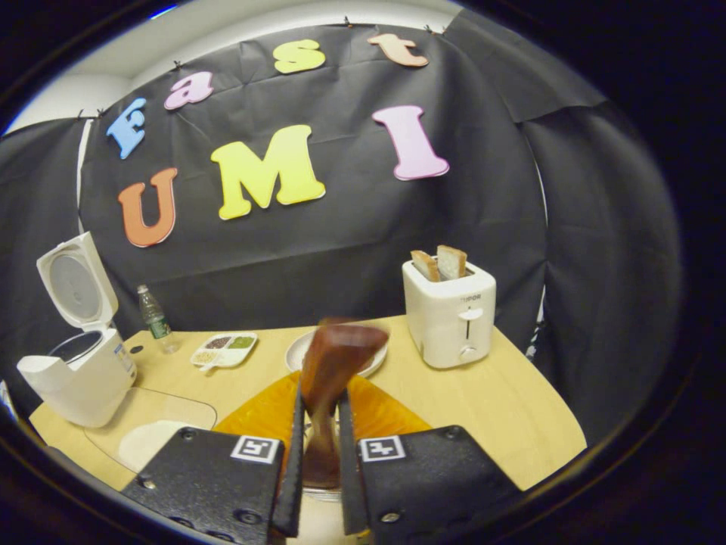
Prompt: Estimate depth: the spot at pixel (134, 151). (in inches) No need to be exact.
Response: 20

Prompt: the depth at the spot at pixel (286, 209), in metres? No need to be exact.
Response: 0.66

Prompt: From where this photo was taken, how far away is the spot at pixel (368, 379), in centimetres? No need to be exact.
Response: 38

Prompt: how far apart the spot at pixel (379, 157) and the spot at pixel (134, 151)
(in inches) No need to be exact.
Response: 38

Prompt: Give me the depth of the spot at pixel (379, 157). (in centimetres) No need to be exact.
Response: 63

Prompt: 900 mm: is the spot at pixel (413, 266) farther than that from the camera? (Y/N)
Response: N

